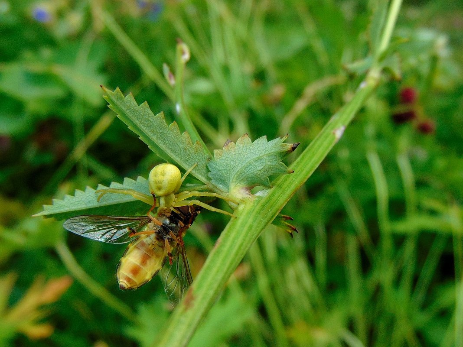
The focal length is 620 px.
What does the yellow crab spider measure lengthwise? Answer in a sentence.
I'd put the yellow crab spider at 1.6cm.
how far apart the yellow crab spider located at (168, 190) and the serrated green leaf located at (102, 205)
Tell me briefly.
About 0.9cm, straight-line.
